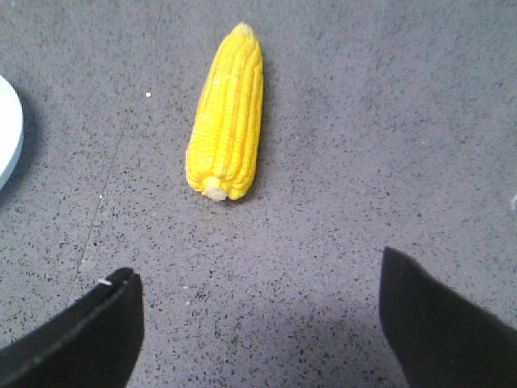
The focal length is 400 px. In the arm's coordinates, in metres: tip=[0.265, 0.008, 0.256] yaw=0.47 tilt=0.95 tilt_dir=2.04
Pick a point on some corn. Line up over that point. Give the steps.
Corn: pixel (226, 115)
Where the gripper would land: (265, 375)
Gap right in the picture ≈ -0.024 m
Gap up in the picture ≈ 0.162 m
Picture right, in the arm's axes = (cos(yaw), sin(yaw)) = (cos(0.47), sin(0.47)) = (0.892, 0.453)
Picture up, in the arm's axes = (-sin(yaw), cos(yaw)) = (-0.453, 0.892)
Move = gap right * picture right + gap up * picture up = -0.024 * (0.892, 0.453) + 0.162 * (-0.453, 0.892) = (-0.095, 0.134) m
New position = tip + move = (0.265, 0.008) + (-0.095, 0.134) = (0.170, 0.142) m
Distance to move = sqrt((-0.095)^2 + 0.134^2) = 0.164 m
Already lined up (within 0.02 m)? 0.164 >= 0.02, so no
